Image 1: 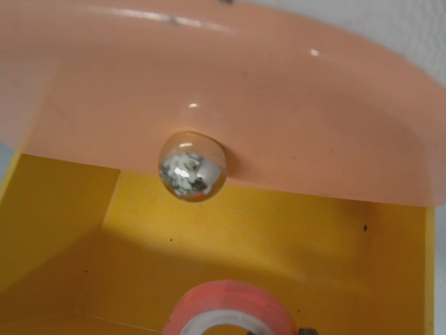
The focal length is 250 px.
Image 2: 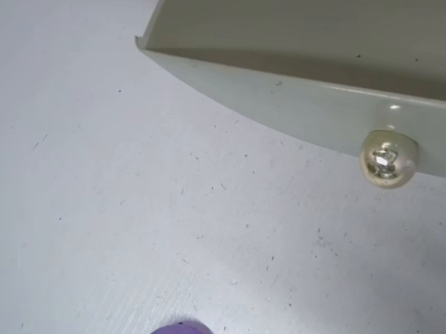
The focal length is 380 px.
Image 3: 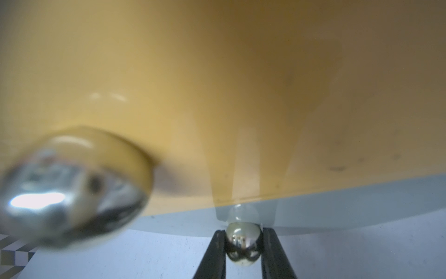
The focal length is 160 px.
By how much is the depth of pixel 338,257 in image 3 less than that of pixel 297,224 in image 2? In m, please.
0.101 meters
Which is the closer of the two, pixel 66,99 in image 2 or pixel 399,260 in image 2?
pixel 399,260 in image 2
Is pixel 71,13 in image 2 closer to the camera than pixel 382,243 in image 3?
no
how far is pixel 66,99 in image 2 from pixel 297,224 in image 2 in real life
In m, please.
about 0.209 meters
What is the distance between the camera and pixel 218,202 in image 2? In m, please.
about 0.232 meters
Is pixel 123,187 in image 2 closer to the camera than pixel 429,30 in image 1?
no
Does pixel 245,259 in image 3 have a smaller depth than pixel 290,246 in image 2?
yes
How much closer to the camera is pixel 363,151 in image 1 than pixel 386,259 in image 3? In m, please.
0.030 meters
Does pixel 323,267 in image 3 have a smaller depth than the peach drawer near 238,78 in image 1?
no
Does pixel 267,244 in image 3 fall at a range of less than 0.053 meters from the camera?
no
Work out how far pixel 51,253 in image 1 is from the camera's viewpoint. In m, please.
about 0.181 meters
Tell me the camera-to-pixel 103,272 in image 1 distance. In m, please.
about 0.223 meters
